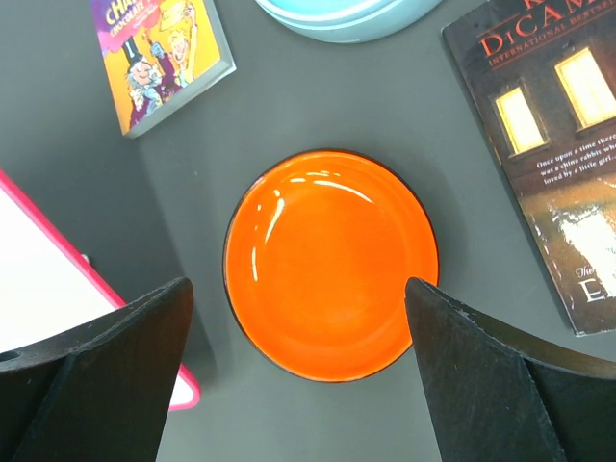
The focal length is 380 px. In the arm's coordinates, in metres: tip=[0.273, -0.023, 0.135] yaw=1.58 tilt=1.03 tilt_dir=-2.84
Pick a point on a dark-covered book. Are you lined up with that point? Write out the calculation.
Dark-covered book: pixel (549, 144)
Going straight down, the gripper lands at: (374, 279)
Gap right in the picture ~ 0.102 m
Gap up in the picture ~ 0.075 m
Picture right, in the arm's axes = (cos(yaw), sin(yaw)) = (cos(1.58), sin(1.58)) = (-0.009, 1.000)
Picture up, in the arm's axes = (-sin(yaw), cos(yaw)) = (-1.000, -0.009)
Move = gap right * picture right + gap up * picture up = 0.102 * (-0.009, 1.000) + 0.075 * (-1.000, -0.009) = (-0.076, 0.101) m
Goal = tip + move = (0.273, -0.023) + (-0.076, 0.101) = (0.197, 0.078) m
Length of the move = sqrt((-0.076)**2 + 0.101**2) = 0.126 m
Lined up (within 0.02 m)? 0.126 >= 0.02, so no
